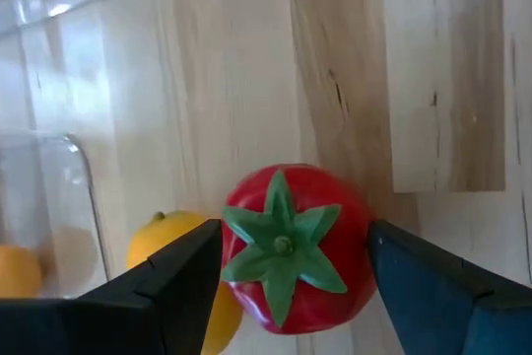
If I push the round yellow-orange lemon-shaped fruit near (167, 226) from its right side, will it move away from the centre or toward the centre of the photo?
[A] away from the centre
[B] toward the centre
[A]
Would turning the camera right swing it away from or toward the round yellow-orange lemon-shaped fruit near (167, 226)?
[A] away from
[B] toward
[A]
